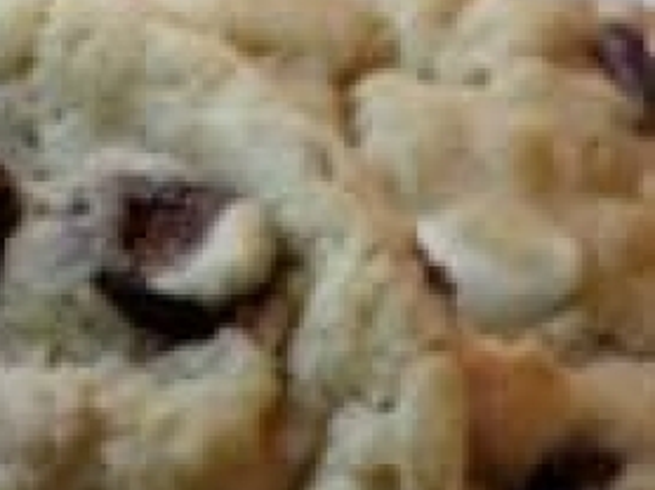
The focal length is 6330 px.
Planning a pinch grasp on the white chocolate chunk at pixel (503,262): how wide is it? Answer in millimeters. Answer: 11 mm or so.
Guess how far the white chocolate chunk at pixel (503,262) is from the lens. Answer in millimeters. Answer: Roughly 391 mm.
